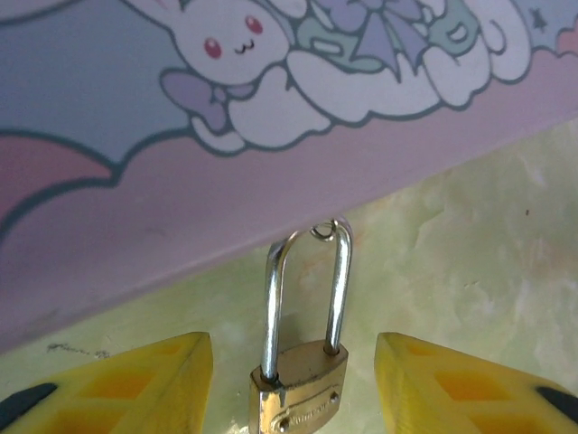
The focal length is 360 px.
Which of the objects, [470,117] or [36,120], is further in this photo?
[470,117]

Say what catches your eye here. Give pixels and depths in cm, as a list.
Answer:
- small brass padlock (298, 395): 9.7 cm

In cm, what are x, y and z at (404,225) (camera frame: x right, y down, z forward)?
(4.9, 0.4, 15.1)

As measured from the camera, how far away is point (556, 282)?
0.658 ft

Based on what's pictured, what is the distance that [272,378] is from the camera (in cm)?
9.5

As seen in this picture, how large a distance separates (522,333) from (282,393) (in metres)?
0.150

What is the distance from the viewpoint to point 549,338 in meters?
0.191

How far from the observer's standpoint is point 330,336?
0.103 metres

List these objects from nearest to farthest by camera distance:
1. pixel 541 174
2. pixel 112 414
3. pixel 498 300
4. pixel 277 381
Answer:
pixel 112 414, pixel 277 381, pixel 498 300, pixel 541 174

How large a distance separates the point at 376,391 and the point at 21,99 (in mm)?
141

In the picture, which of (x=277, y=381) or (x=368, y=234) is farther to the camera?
(x=368, y=234)

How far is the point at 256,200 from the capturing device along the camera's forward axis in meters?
0.040

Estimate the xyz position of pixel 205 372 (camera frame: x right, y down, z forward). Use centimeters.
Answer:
(-2.1, 3.9, 8.9)

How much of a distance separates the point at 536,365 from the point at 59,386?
21.3 cm

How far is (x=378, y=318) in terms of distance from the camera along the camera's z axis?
139 mm

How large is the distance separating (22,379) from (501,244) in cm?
20.1

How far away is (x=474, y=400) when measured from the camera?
0.061 meters

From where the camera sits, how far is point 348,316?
133mm
